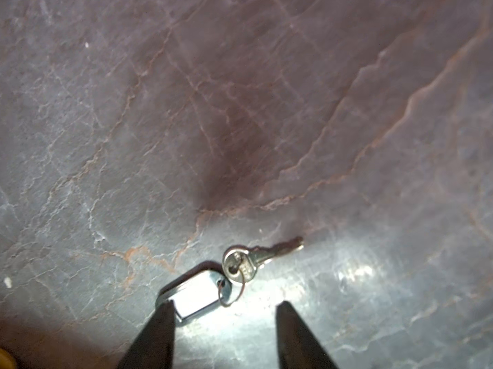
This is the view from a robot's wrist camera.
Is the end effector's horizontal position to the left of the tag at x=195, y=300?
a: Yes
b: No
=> b
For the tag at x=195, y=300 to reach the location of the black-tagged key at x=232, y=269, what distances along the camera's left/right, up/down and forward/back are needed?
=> right by 0.8 inches / up by 0.7 inches / back by 0.2 inches
